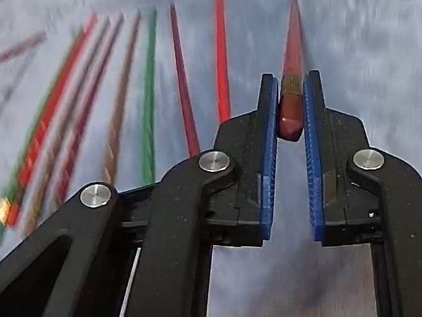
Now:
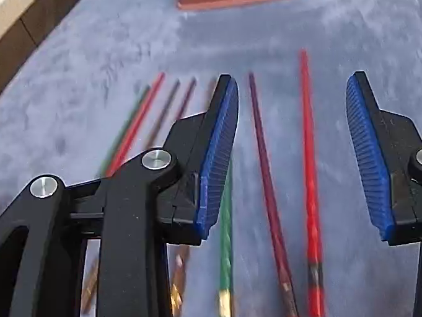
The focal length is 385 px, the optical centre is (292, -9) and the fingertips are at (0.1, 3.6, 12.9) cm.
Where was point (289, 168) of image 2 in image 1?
[204, 81]
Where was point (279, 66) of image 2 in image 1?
out of view
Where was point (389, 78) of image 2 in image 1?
out of view
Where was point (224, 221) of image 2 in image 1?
[145, 134]
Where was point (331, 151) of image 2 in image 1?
[241, 61]
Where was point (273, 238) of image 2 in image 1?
[189, 145]
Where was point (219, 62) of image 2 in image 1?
out of view
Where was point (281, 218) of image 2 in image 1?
[197, 127]
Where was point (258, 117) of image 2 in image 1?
[177, 39]
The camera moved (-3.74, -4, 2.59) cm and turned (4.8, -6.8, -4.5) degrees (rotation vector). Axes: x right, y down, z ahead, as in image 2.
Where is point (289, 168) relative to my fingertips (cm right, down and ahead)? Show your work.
In image 1: (204, 81)
Lens distortion: too large to triangulate
Estimated depth ~ 25.7 cm
Right of the camera ~ -0.2 cm
Down from the camera ~ 12.8 cm
Offset = (right, down, depth) - fingertips = (-0.2, 12.8, 25.7) - (0.1, 3.6, 12.9) = (-0.3, 9.2, 12.8) cm
If I closed now, would that point be between the fingertips? no
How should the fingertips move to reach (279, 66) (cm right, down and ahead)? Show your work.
In image 1: out of view, so can't triangulate
Estimated depth ~ 34.9 cm
Right of the camera = (x - centre x) * depth / focal length = (279 - 292) * 34.9 / 385 = -1.2 cm
Down from the camera = (y - centre y) * depth / focal length = (66 - (-9)) * 34.9 / 385 = 6.8 cm
Offset = (right, down, depth) - fingertips = (-1.2, 6.8, 34.9) - (0.1, 3.6, 12.9) = (-1.3, 3.2, 22.0) cm
If I closed now, would that point be between the fingertips? no
